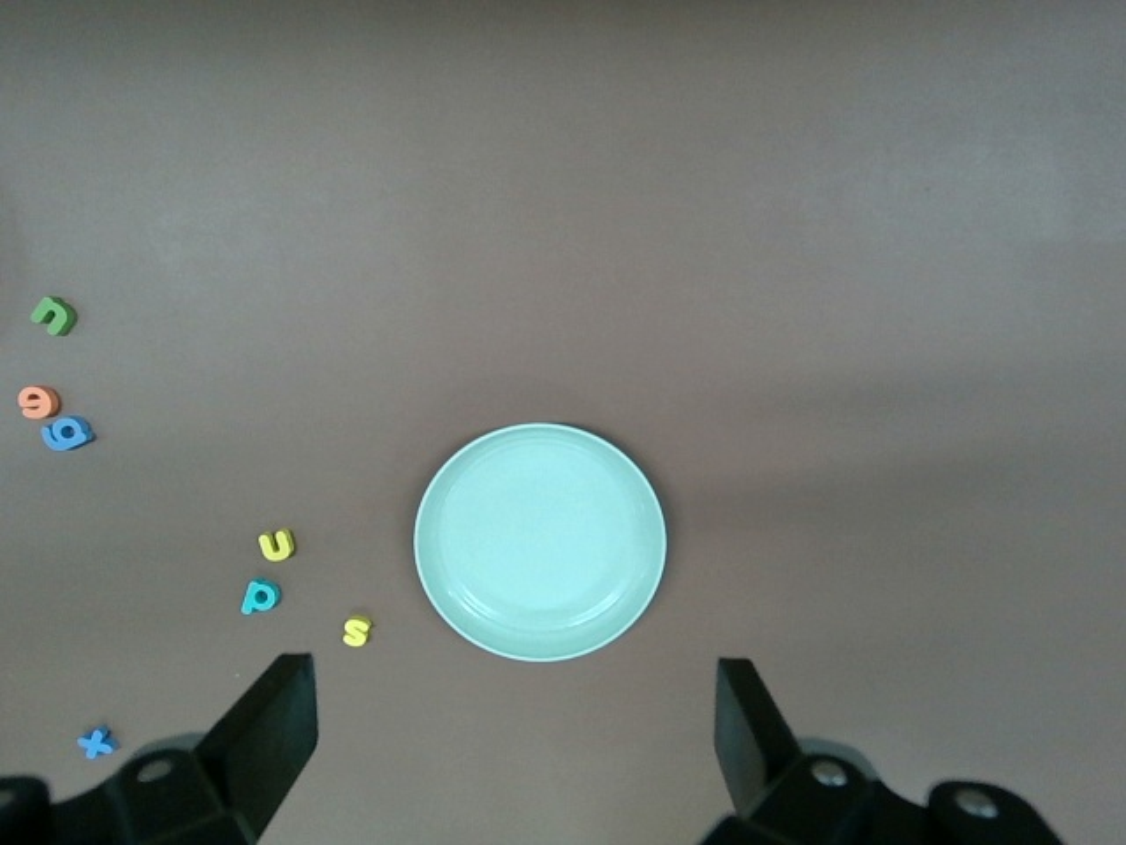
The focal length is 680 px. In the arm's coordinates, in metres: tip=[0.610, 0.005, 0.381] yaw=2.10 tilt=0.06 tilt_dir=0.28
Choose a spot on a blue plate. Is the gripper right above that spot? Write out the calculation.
Blue plate: pixel (541, 523)
Where the gripper would land: (554, 423)
Error right in the picture ≈ -0.013 m
Error up in the picture ≈ -0.085 m
Picture right, in the arm's axes = (cos(yaw), sin(yaw)) = (cos(2.10), sin(2.10)) = (-0.505, 0.863)
Picture up, in the arm's axes = (-sin(yaw), cos(yaw)) = (-0.863, -0.505)
Move = error right × picture right + error up × picture up = -0.013 × (-0.505, 0.863) + (-0.085) × (-0.863, -0.505) = (0.080, 0.032) m
Target = tip + move = (0.610, 0.005) + (0.080, 0.032) = (0.690, 0.037) m
Distance to move = √(0.080² + 0.032²) = 0.086 m
Lined up (within 0.02 m)? 0.086 ≥ 0.02, so no
